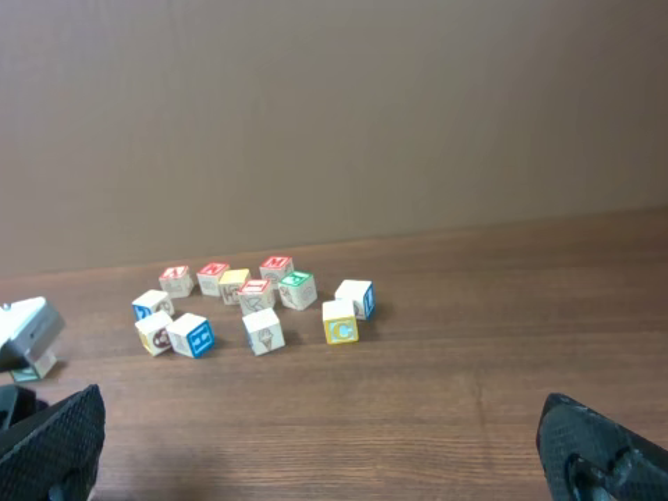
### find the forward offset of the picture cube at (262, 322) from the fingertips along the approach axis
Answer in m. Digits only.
0.292

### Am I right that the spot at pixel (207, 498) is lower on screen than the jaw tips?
yes

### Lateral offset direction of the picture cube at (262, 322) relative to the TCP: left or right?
left

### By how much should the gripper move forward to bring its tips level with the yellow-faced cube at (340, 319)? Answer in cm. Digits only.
28.3

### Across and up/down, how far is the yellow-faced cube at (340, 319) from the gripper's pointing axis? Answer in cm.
1.6 right, then 16.2 down

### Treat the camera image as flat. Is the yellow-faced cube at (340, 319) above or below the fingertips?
above

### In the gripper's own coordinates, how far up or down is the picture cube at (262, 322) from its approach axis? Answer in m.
0.172 down

